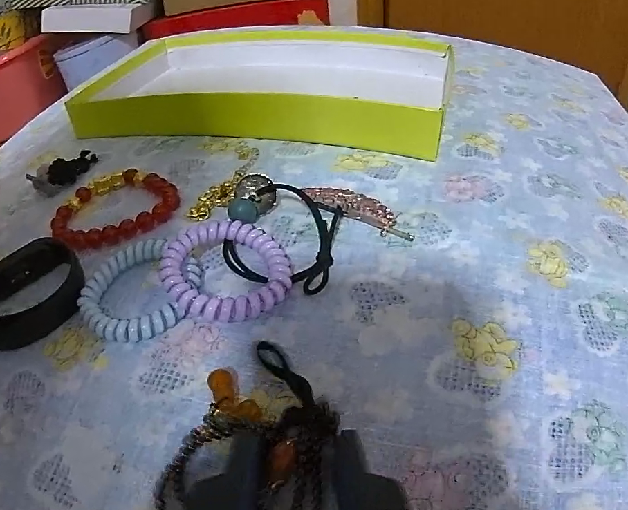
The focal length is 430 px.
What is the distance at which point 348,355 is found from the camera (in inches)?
5.73

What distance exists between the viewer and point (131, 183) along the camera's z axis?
234 mm

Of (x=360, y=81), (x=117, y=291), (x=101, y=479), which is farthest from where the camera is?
(x=360, y=81)

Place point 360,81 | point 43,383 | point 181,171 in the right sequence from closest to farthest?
point 43,383
point 181,171
point 360,81

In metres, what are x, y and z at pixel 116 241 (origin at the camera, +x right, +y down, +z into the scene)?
(-0.099, -0.010, 0.199)

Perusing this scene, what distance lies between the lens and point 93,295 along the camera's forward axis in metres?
0.164

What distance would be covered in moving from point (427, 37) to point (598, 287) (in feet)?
1.267

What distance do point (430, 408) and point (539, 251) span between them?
10.1 cm

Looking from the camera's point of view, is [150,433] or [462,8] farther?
[462,8]

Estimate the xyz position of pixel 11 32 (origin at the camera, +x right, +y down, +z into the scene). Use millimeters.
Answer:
(-624, -524, 654)

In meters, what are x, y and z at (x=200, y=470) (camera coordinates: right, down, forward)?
(-0.035, 0.066, 0.116)

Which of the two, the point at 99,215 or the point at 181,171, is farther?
the point at 181,171

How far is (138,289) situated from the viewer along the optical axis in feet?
0.566

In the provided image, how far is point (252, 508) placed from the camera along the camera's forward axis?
0.076 metres

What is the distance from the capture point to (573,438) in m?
0.116

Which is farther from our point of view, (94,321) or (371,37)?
(371,37)

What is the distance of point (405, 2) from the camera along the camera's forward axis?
0.913m

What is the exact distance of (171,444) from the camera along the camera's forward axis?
0.122 meters

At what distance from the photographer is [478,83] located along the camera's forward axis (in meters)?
0.336

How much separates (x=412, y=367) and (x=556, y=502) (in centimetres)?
6.9

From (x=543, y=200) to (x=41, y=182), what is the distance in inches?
11.88

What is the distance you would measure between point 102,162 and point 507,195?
0.835 feet

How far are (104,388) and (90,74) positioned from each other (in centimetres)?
84.3
